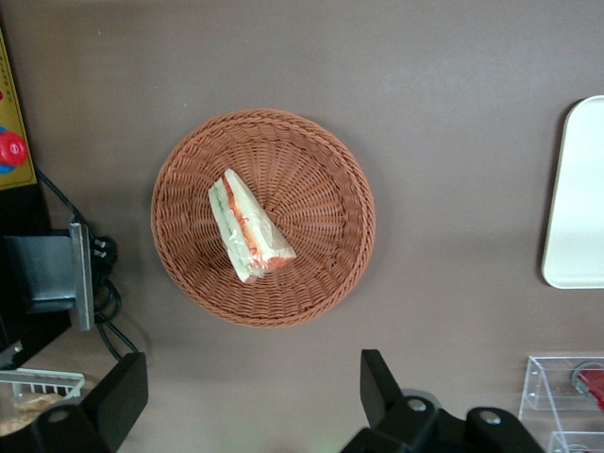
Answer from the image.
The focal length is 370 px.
1. Planning a pinch grasp on the basket: how wide is it, in cm? Reply in plain English.
Edge to edge, the basket spans 29.0 cm.
2. How far is the basket from where the picture was taken, in cm? Reply in plain English.
The picture puts the basket at a depth of 45.3 cm.
3. What is the distance between the camera and the sandwich, in cm? Reply in plain English.
The sandwich is at a depth of 43.2 cm.
